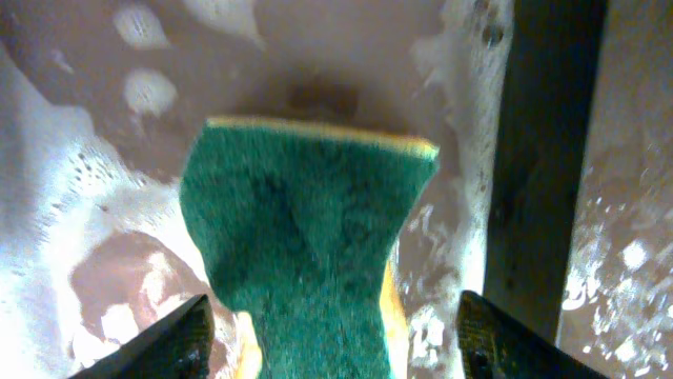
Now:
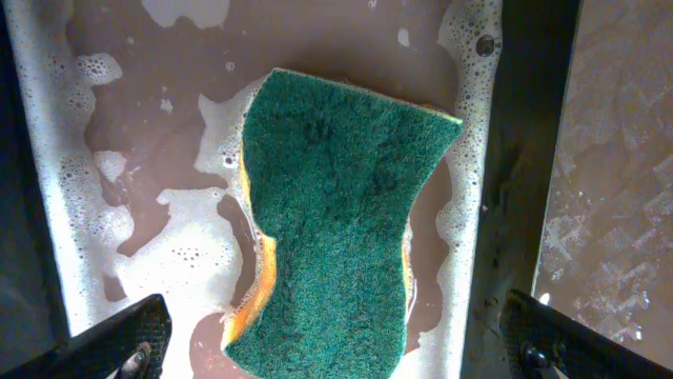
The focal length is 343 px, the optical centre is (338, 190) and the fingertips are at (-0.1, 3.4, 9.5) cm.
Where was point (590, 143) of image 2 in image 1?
[608, 144]
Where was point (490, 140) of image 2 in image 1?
[500, 139]
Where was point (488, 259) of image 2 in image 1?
[501, 280]
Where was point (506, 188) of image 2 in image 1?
[519, 197]
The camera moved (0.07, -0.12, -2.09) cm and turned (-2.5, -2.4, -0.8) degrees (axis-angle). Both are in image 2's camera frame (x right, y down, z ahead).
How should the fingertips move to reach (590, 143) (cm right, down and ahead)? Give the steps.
In image 1: (608, 144)
Lens distortion: small
Without the rotation = (608, 144) rotated by (2.5, 2.4, 0.8) degrees = (635, 131)
Shift in x = 635 - 590 = 45 px
Pixels from centre = 635 - 338 = 297 px
Depth = (focal length * move right - pixels from centre * move ahead) / shift = (343 * 0.07 - 297 * (-2.09)) / 45 = (24.01 - (-620.73)) / 45 = 644.74 / 45 = 14.3 cm
Right of the camera ≈ 10.7 cm
Down from the camera ≈ -2.0 cm
From the fingertips = (right, down, depth) - fingertips = (10.7, -2.0, 14.3) - (-0.1, 3.4, 9.5) = (10.8, -5.4, 4.8) cm
Between the fingers? no
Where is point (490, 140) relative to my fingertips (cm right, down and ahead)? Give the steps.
In image 1: (500, 139)
Lens distortion: small
Without the rotation = (500, 139) rotated by (2.5, 2.4, 0.8) degrees = (520, 125)
Shift in x = 520 - 490 = 30 px
Pixels from centre = 520 - 338 = 182 px
Depth = (focal length * move right - pixels from centre * move ahead) / shift = (343 * 0.07 - 182 * (-2.09)) / 30 = (24.01 - (-380.38)) / 30 = 404.39 / 30 = 13.5 cm
Right of the camera = (x - centre x) * depth / focal length = (490 - 338) * 13.5 / 343 = 6.0 cm
Down from the camera = (y - centre y) * depth / focal length = (140 - 190) * 13.5 / 343 = -2.0 cm
From the fingertips = (right, down, depth) - fingertips = (6.0, -2.0, 13.5) - (-0.1, 3.4, 9.5) = (6.1, -5.4, 4.0) cm
Between the fingers? no
